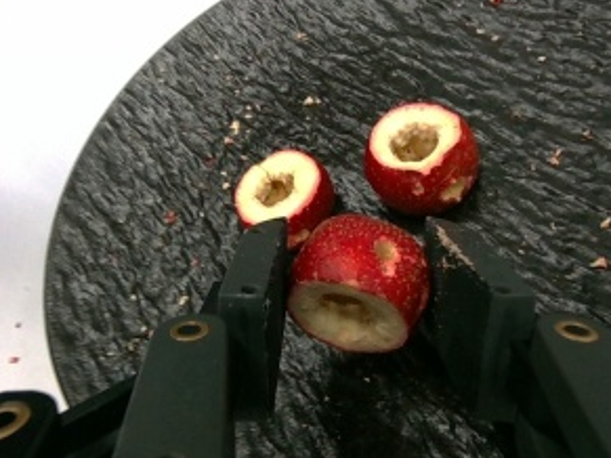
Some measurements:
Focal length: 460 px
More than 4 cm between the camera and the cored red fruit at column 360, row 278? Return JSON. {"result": true}
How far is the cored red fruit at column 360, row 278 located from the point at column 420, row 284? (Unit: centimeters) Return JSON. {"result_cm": 1.3}
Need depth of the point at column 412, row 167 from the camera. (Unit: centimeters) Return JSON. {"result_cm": 11.7}
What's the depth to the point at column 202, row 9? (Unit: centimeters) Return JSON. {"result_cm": 25.0}
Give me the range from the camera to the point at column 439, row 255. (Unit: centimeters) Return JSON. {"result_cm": 8.6}
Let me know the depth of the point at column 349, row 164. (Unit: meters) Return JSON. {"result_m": 0.150}
